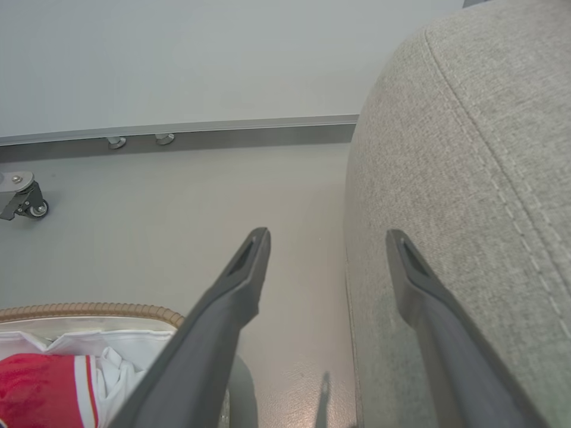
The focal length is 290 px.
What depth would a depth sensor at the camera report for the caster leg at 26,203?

approx. 53.4 centimetres

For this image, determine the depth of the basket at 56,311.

approx. 28.8 centimetres

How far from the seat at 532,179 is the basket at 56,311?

approx. 37.2 centimetres

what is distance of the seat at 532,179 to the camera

approx. 9.0 centimetres

